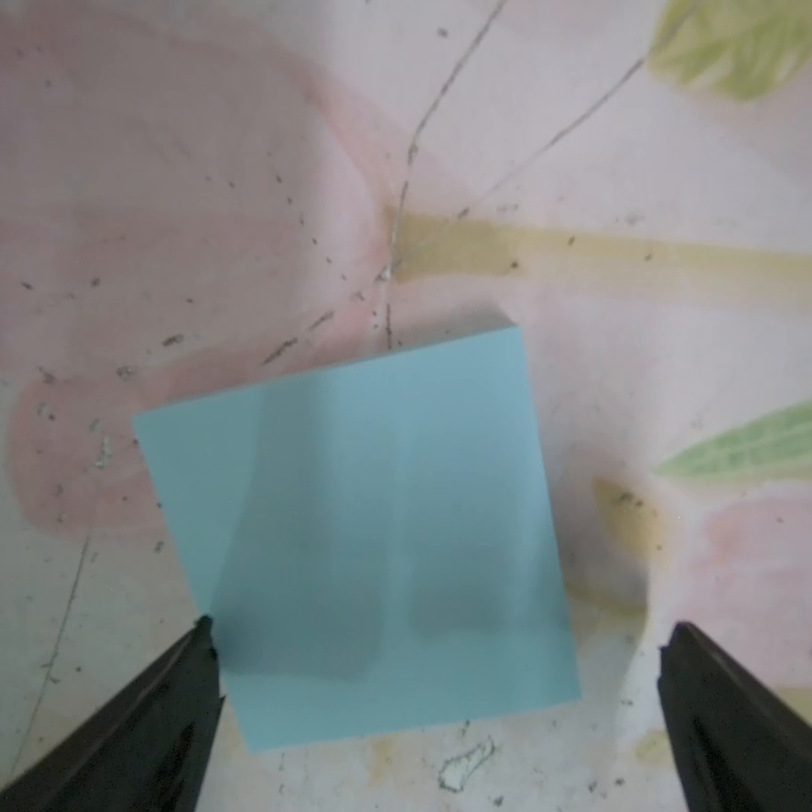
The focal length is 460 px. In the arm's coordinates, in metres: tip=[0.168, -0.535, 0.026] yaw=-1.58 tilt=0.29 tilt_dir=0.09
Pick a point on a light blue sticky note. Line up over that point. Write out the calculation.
Light blue sticky note: pixel (353, 494)
Where the gripper would land: (443, 648)
Gap right in the picture ≈ -0.017 m
Gap up in the picture ≈ 0.032 m
Picture right, in the arm's axes = (cos(yaw), sin(yaw)) = (cos(-1.58), sin(-1.58)) = (-0.009, -1.000)
Picture up, in the arm's axes = (-sin(yaw), cos(yaw)) = (1.000, -0.009)
Move = gap right × picture right + gap up × picture up = -0.017 × (-0.009, -1.000) + 0.032 × (1.000, -0.009) = (0.032, 0.017) m
New position = tip + move = (0.168, -0.535) + (0.032, 0.017) = (0.200, -0.518) m
Distance to move = √(0.032² + 0.017²) = 0.036 m
Lined up before the move (within 0.02 m)? 0.036 ≥ 0.02, so no
